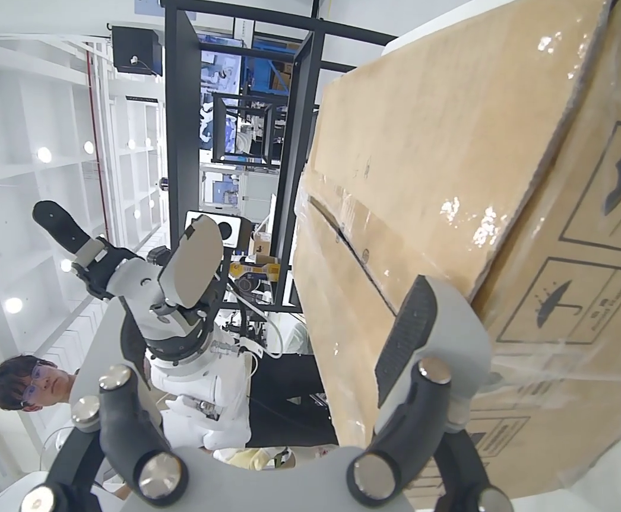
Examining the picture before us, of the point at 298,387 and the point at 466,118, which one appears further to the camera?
the point at 298,387

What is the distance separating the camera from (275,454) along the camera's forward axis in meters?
0.982

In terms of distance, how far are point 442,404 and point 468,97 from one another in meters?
0.120

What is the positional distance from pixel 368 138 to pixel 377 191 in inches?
1.69

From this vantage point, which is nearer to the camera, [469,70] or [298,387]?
[469,70]

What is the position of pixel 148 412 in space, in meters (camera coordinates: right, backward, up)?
(-0.040, -0.066, -0.039)

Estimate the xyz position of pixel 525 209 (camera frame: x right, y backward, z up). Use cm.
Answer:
(7.1, -9.8, 1.5)

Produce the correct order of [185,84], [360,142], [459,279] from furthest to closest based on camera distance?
[185,84] > [360,142] > [459,279]

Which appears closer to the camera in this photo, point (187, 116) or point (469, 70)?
point (469, 70)

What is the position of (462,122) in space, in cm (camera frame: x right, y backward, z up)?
(6.4, -12.5, 5.6)

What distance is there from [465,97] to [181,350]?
28.3 cm

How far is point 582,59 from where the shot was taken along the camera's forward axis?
0.265 feet

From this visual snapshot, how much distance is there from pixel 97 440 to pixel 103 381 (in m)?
0.014

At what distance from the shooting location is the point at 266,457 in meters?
0.978

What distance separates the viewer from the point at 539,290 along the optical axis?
108 mm

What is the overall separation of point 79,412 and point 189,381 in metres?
0.271

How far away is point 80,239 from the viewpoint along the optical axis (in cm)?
20.5

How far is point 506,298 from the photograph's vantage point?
0.107 metres

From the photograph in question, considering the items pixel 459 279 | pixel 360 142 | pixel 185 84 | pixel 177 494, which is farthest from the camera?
pixel 185 84

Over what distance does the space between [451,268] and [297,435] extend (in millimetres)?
1030

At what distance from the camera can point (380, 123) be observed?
176mm

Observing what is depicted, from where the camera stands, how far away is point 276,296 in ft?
3.193

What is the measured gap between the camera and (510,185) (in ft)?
0.334
